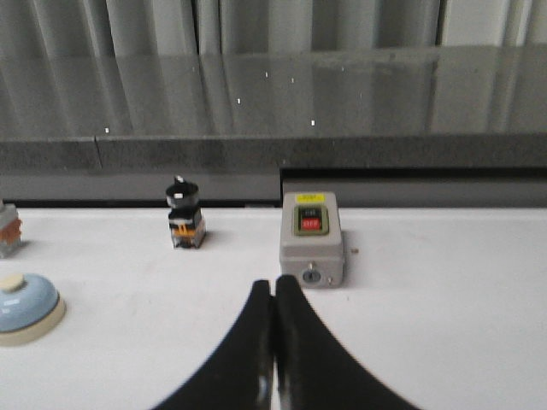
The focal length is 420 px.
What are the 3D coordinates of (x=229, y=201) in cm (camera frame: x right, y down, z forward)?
(-5.4, 0.8, 55.3)

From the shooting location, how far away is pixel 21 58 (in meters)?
1.11

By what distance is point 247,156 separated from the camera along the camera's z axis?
0.50 m

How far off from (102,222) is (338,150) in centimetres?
30.4

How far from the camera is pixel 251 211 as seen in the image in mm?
535

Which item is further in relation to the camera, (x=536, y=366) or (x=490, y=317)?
(x=490, y=317)

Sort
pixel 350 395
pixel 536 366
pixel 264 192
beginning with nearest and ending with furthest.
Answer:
pixel 350 395
pixel 536 366
pixel 264 192

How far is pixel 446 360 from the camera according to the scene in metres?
0.32

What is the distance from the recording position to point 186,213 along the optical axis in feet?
1.46

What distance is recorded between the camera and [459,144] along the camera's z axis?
0.47 m

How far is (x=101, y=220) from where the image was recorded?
53.1cm

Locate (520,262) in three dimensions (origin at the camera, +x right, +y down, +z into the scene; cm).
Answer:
(24.6, 6.6, 41.8)

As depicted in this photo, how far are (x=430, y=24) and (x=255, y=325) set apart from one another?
1.09 m

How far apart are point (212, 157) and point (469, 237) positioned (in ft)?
0.99

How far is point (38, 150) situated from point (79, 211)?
3.56 inches

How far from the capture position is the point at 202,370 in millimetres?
72

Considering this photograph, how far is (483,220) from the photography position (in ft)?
1.60

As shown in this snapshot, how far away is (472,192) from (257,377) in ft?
1.66

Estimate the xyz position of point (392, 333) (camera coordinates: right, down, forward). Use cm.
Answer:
(9.9, 11.2, 34.4)

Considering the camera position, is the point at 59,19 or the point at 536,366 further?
the point at 59,19

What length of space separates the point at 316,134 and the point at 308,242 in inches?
6.32

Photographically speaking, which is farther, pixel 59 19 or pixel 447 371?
pixel 59 19

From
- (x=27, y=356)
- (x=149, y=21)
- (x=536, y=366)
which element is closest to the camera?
(x=536, y=366)
